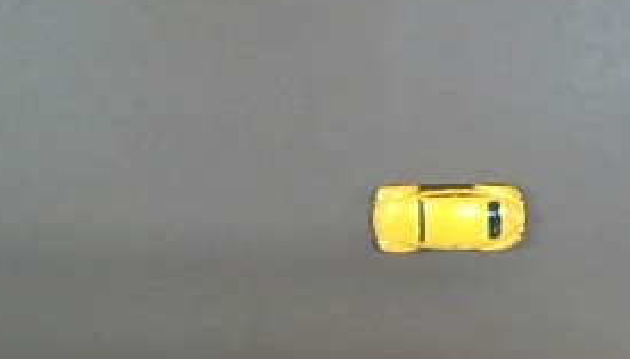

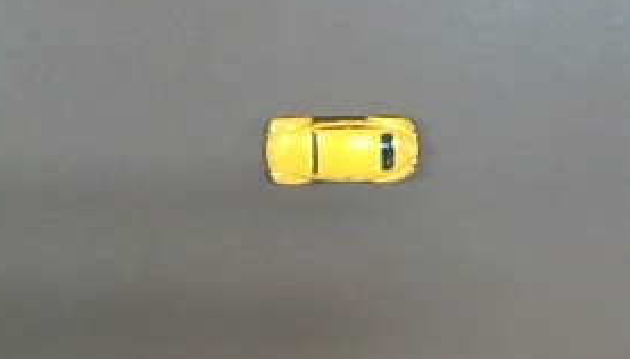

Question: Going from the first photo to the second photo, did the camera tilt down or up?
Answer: Down.

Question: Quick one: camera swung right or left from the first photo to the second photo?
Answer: Right.

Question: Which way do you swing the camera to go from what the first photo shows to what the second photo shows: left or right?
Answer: Right.

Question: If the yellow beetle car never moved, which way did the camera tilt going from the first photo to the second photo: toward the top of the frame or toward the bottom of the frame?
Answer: Toward the bottom of the frame.

